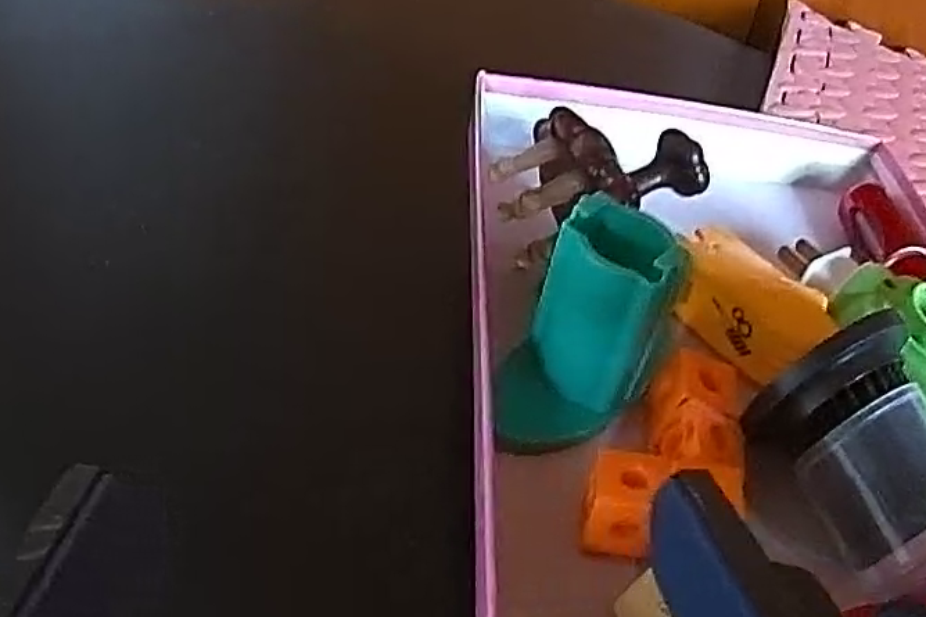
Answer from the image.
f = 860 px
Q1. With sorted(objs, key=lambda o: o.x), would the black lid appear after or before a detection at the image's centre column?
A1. after

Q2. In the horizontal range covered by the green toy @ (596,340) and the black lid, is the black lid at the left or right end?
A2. right

